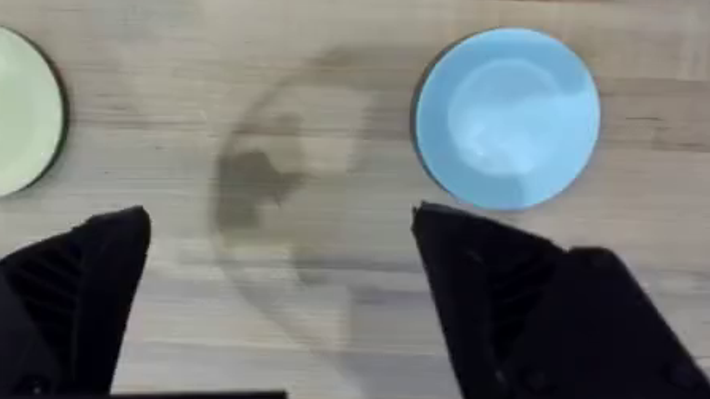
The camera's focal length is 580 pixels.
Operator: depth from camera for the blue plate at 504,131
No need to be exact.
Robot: 37cm
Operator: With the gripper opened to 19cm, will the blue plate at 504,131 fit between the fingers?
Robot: Yep
